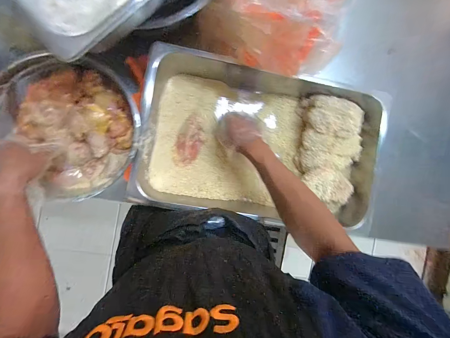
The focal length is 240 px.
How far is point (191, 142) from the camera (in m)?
0.55
